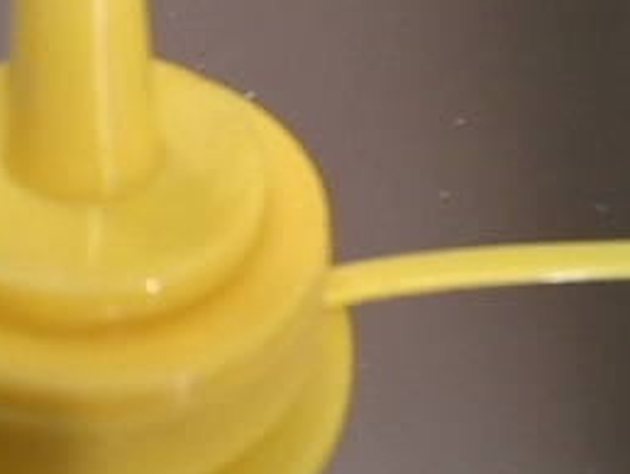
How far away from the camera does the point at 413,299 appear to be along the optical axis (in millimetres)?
327

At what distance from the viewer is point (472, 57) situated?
319 mm

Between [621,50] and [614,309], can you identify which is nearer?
[621,50]

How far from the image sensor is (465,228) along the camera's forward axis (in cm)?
33.2

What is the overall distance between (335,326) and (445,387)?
0.134 metres

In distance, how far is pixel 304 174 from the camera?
22.3 cm

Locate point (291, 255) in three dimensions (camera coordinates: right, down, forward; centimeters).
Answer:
(-0.3, 0.2, 9.5)

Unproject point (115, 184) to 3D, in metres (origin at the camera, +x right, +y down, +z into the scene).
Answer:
(-0.019, -0.005, 0.089)

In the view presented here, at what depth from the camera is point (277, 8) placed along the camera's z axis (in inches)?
11.04

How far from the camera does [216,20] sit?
10.69 inches

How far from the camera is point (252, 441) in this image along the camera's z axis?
0.319ft

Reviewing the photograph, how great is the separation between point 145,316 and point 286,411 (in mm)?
24

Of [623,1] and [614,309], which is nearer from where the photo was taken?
[623,1]

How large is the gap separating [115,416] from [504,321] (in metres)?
0.277

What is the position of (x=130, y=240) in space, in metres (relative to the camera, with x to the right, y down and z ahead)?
(-0.017, 0.000, 0.085)

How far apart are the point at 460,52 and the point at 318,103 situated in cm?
5.5

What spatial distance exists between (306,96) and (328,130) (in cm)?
1.3

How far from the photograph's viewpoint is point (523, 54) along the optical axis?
330mm

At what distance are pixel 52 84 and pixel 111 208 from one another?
23mm

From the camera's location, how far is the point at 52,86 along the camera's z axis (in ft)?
0.329
